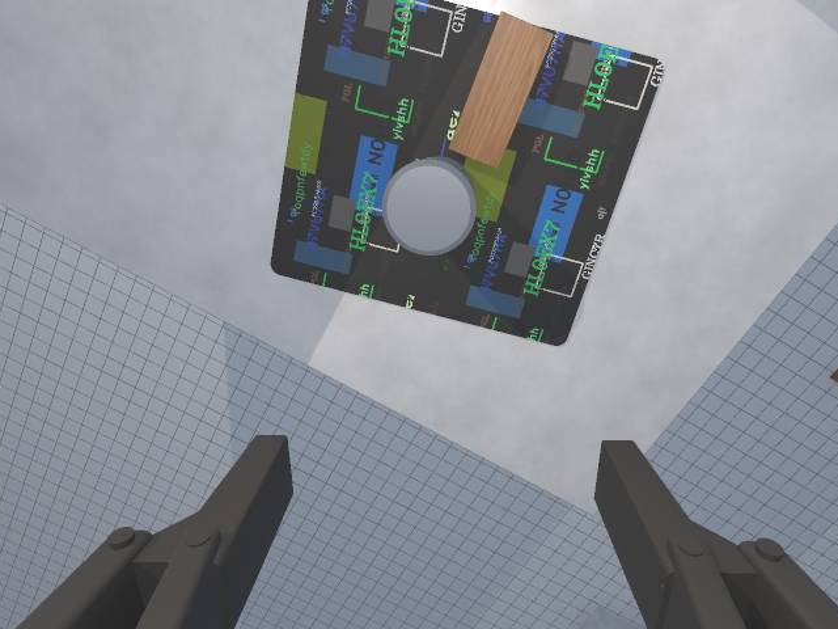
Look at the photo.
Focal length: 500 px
Query: pointing at the can at [430, 206]: required horizontal and vertical move
Use millimetres.
Result: Shift 11 millimetres left and 40 millimetres up.
Query: The block at [500, 89]: left or right of the hand?
Result: I'm going with right.
Query: How far left or right should I steer the arm to line up with point [441, 226] in millimetres?
Result: 3 millimetres left, more or less.
